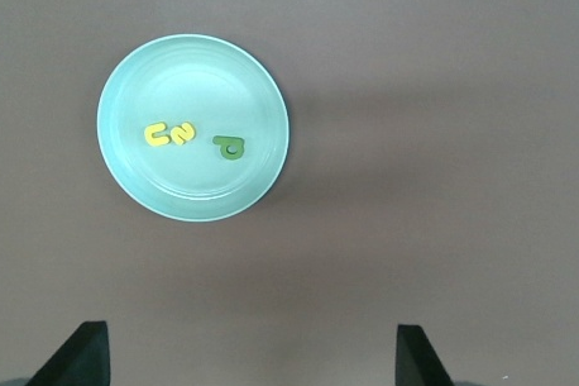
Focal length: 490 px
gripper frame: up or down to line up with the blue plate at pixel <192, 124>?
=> Shift up.
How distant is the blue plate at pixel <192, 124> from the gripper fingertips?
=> 38.7 centimeters, roughly.
